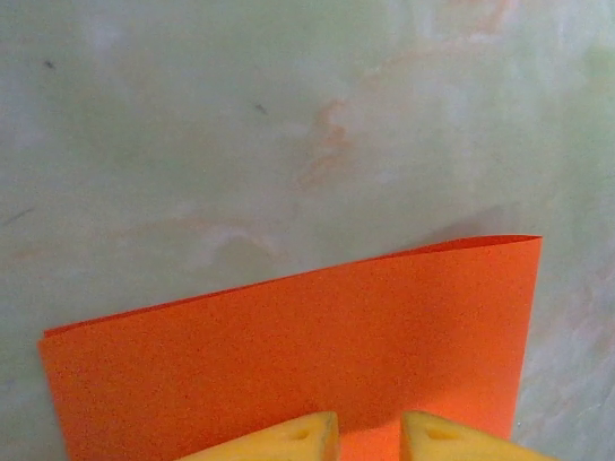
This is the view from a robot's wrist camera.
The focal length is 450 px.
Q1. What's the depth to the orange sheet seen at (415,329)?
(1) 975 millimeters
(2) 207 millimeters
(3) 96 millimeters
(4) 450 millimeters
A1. 3

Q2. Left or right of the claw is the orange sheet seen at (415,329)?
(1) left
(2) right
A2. 2

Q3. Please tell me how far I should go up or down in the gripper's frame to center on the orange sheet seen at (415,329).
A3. 14 millimeters up

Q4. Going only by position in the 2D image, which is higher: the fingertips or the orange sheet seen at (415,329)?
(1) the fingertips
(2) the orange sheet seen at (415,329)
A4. 2

